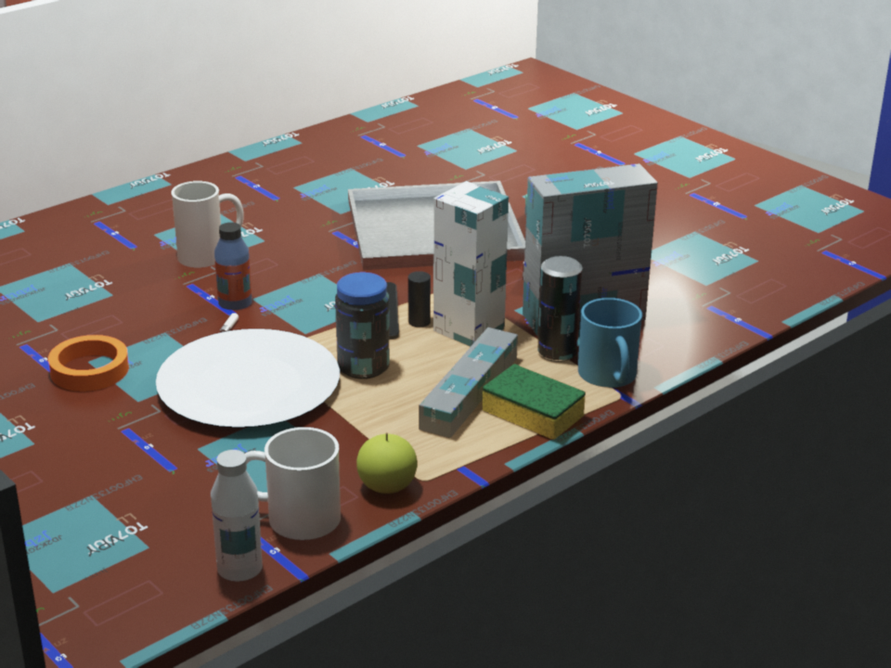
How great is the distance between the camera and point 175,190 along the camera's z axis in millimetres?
2237

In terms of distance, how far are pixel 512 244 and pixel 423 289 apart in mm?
287

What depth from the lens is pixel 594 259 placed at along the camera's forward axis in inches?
80.95

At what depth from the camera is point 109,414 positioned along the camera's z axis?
1919 millimetres

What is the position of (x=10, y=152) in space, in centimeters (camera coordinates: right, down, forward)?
(-66.2, -27.6, 233.9)

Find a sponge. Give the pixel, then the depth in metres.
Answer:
(534,401), 1.884 metres

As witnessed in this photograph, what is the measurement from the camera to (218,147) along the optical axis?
259.8 centimetres

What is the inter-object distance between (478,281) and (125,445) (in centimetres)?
50.0

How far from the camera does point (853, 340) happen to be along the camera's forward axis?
5.613 feet

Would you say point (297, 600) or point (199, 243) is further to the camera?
point (199, 243)

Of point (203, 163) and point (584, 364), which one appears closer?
point (584, 364)

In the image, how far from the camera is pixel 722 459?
63.91 inches

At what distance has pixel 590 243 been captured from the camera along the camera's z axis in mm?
2042

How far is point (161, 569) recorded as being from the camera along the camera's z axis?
166.1 centimetres

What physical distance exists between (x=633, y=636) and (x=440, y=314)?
0.59 m

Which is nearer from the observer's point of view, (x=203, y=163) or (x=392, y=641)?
(x=392, y=641)

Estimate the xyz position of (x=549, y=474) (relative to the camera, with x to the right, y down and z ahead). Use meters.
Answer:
(0.221, 0.297, 3.247)

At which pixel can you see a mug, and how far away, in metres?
(199, 221), 2.216 metres

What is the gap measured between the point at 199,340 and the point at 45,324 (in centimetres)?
23.4
